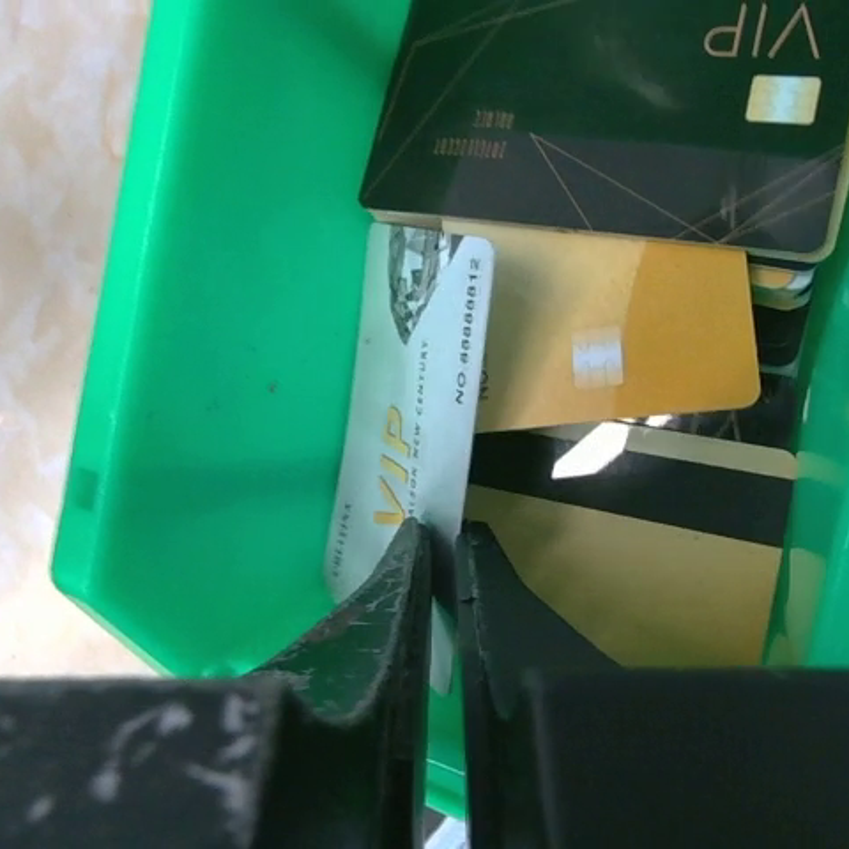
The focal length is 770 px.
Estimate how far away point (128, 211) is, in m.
0.117
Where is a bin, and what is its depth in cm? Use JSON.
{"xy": [225, 336], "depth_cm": 13.0}
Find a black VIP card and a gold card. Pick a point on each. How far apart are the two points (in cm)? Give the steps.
Black VIP card: pixel (605, 115), depth: about 13.7 cm
Gold card: pixel (619, 326), depth: about 13.3 cm
Offset in the image plane: about 3.8 cm
Depth offset = 13.7 - 13.3 = 0.4 cm
Straight-line distance = sqrt(offset in the image plane^2 + depth offset^2) = sqrt(3.8^2 + 0.4^2) = 3.8 cm
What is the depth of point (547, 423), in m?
0.136
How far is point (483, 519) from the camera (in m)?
0.158
